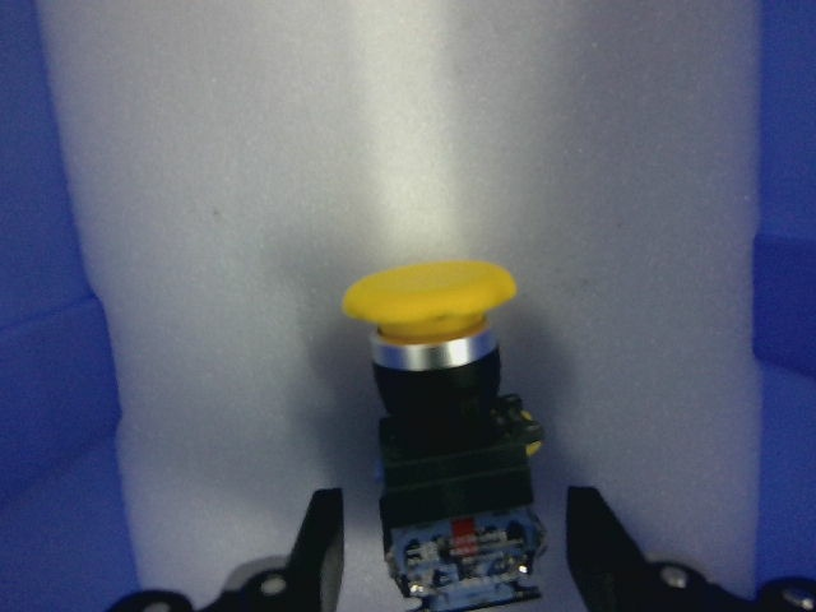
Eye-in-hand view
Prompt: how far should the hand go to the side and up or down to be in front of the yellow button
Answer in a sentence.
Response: The horizontal and vertical correction to target the yellow button is 0.9 cm left and 6.1 cm up.

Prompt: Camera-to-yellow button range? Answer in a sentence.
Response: The camera is separated from the yellow button by 13.7 cm.

